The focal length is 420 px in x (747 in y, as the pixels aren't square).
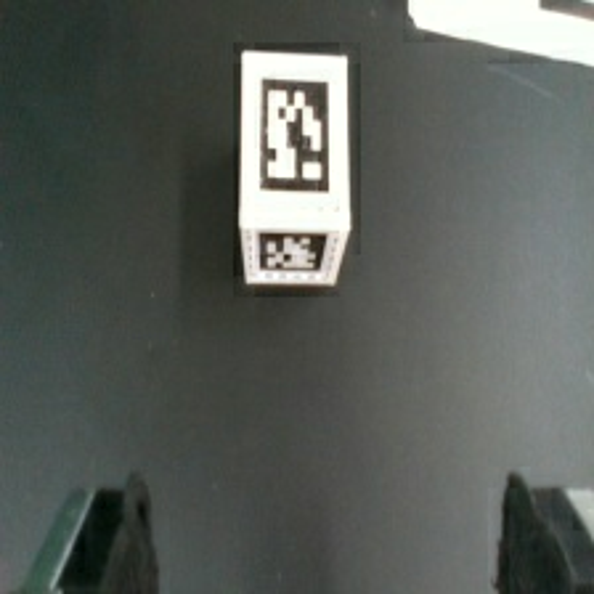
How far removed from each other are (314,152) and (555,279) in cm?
9.4

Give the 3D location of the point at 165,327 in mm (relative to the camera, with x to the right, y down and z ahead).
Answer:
(-44, 7, 137)

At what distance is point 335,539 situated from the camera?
129 mm

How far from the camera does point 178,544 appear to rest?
4.97 inches

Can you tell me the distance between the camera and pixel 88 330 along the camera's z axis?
0.136 meters

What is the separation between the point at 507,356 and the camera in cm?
14.3

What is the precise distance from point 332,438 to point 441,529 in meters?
0.037

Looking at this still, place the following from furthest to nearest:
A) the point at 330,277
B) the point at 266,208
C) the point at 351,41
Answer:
the point at 351,41, the point at 330,277, the point at 266,208

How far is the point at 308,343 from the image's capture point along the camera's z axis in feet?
0.456

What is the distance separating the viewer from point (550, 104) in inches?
6.30

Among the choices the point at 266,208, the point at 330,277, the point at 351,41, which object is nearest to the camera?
the point at 266,208

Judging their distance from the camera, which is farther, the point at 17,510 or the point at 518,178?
the point at 518,178

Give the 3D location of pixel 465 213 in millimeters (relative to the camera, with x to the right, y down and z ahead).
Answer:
(59, -16, 150)

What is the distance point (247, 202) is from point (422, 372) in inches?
2.65

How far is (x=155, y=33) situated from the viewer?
15.5cm

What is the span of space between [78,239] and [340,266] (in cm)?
8.8

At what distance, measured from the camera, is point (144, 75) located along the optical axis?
0.499ft

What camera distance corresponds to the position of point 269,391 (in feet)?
0.445

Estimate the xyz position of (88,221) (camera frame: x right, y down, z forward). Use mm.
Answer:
(-72, -13, 142)

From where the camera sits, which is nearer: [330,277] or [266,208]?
[266,208]

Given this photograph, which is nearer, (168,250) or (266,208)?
(266,208)

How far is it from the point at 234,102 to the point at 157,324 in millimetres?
53
